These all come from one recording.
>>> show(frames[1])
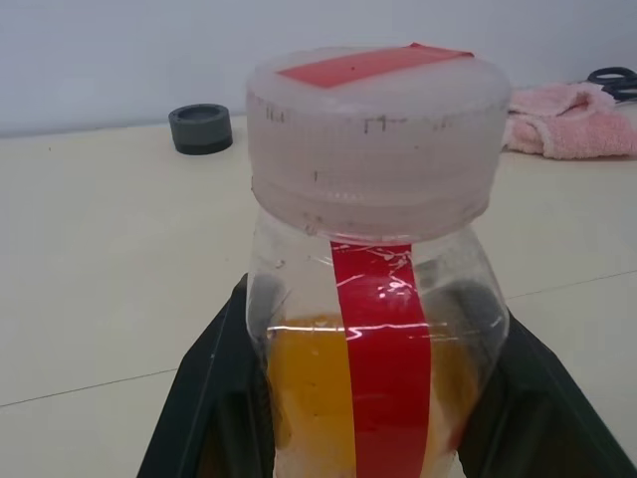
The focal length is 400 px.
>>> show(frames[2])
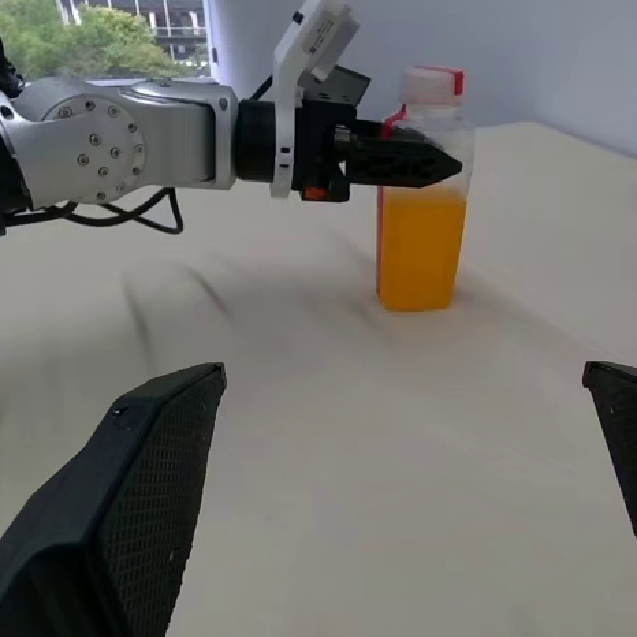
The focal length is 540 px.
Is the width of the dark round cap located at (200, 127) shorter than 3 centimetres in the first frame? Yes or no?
No
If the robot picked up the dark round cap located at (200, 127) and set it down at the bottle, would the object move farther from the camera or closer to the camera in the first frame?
Closer
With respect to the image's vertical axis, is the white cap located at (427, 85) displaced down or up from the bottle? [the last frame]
Up
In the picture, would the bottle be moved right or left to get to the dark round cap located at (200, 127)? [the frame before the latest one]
Left
